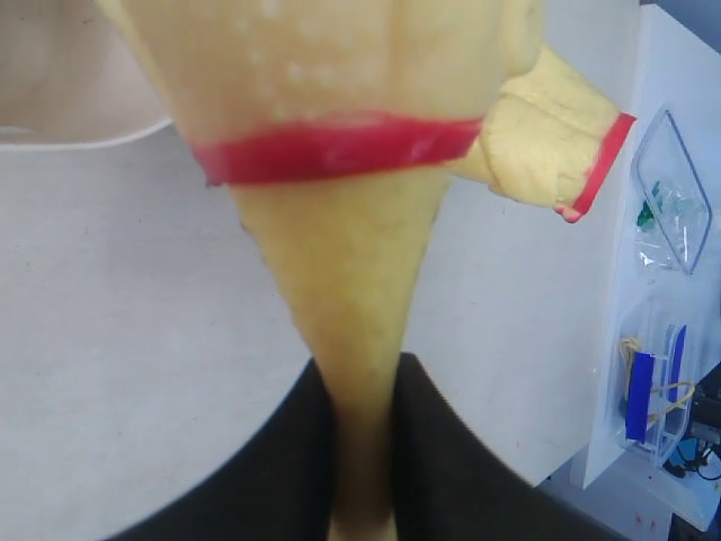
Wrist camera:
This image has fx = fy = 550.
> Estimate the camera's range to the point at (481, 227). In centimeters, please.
55.7 centimeters
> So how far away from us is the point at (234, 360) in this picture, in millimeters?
365 millimeters
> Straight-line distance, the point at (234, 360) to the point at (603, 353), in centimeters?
68.0 centimeters
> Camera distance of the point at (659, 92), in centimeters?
82.7 centimeters
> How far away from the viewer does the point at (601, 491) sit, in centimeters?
166.7 centimeters
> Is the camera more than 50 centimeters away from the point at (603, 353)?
Yep
